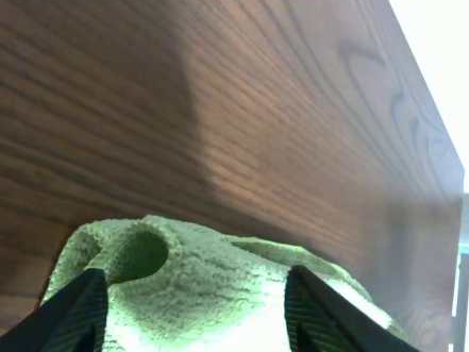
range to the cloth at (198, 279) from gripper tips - 3 mm
